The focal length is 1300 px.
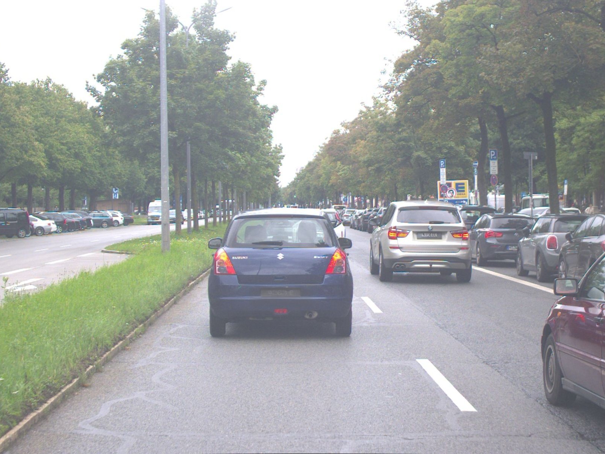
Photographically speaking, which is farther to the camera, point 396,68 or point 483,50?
point 396,68

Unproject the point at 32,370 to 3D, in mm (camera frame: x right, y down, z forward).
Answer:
(-1965, 1034, 9427)

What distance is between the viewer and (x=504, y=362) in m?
12.9

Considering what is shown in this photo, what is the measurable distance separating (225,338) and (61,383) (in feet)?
15.2

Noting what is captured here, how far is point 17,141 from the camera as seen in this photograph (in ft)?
231

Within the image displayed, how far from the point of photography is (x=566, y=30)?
1248 inches

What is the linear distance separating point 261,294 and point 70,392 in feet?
14.3

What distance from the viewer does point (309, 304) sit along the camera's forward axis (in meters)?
14.0

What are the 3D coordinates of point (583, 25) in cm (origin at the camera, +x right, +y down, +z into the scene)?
(640, -456, 2951)

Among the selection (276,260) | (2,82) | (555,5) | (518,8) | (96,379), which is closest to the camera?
(96,379)

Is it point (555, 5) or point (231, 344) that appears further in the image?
point (555, 5)

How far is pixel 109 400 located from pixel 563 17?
23.4m

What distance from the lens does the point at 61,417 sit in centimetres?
930

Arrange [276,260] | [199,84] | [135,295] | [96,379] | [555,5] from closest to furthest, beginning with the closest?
[96,379], [276,260], [135,295], [555,5], [199,84]

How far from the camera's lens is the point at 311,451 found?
8048 mm

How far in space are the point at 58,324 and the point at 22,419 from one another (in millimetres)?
3630

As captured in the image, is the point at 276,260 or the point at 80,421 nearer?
the point at 80,421

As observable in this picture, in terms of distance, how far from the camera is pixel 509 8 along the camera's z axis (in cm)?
3701

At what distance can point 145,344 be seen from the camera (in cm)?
1426

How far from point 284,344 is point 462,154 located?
57.8 meters

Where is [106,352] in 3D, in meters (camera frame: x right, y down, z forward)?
(-1.84, 1.17, 12.17)

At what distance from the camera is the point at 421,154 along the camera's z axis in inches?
2868

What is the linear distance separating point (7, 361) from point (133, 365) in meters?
2.98
